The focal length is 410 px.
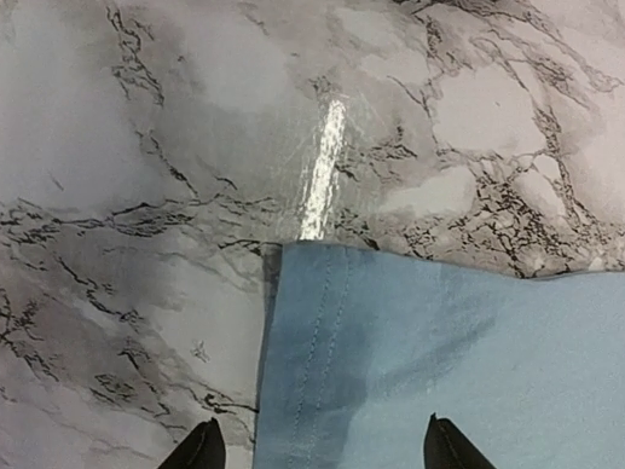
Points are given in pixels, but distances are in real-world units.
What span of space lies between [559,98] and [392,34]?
0.288ft

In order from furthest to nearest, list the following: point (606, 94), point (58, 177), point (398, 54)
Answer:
point (606, 94) → point (398, 54) → point (58, 177)

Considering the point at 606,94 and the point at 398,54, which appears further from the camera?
the point at 606,94

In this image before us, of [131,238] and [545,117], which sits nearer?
[131,238]

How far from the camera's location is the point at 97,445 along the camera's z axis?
0.12 metres

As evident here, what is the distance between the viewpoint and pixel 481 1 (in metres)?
0.15

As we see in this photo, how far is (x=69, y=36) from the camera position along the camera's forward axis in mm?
114

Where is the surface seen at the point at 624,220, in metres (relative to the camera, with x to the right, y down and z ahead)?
(0.167, -0.007, 0.174)

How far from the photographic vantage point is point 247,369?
13.6 cm

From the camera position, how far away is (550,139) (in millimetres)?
158

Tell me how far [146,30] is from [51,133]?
0.05 m

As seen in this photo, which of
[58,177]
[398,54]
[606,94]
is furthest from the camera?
[606,94]

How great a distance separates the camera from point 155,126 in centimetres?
12.4

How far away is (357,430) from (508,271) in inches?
3.53

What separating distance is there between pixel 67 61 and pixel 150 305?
0.293 ft

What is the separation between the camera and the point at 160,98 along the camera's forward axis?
12.3 cm

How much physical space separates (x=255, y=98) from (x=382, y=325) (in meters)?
0.09

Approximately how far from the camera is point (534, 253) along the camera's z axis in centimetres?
16.0

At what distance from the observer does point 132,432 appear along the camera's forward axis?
128 mm

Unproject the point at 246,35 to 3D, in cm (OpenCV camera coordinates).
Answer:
(-2.3, -6.8, 12.7)

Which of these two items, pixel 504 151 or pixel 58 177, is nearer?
pixel 58 177

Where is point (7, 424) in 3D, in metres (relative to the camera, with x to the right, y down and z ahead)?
(-0.119, 0.074, 0.117)

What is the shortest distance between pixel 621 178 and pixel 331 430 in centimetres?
19.1
